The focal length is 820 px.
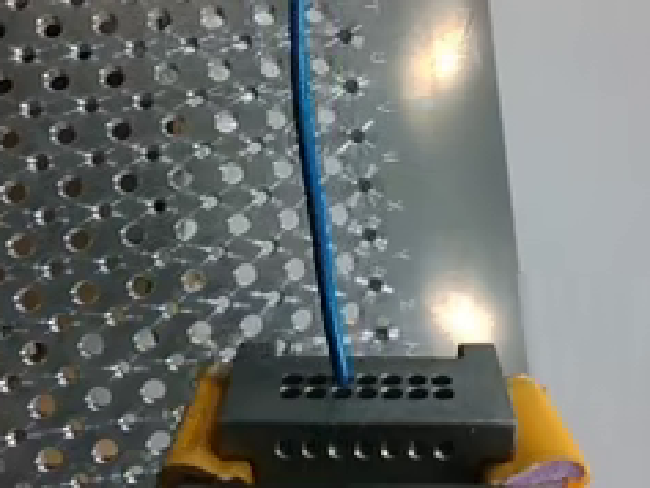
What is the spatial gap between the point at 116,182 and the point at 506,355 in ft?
0.553

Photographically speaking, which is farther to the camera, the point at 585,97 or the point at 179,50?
the point at 585,97

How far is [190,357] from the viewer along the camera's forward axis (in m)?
0.317

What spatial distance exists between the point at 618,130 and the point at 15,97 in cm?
24.3

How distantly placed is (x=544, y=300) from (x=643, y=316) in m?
0.046

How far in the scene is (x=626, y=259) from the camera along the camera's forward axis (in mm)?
353

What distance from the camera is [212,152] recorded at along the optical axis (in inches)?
12.70

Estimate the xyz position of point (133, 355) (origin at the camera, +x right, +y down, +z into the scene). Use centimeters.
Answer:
(-7.2, 4.2, 31.4)

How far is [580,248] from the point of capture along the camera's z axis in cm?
35.0

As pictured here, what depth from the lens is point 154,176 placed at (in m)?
0.318

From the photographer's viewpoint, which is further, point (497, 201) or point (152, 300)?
point (497, 201)

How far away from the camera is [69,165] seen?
31.4cm

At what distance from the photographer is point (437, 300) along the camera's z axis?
332 mm

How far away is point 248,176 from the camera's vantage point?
0.323m

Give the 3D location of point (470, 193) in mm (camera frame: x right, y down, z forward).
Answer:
(59, -21, 336)

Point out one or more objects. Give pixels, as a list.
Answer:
- black multi-hole connector [368, 415]

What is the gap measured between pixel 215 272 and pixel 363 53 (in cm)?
10.5
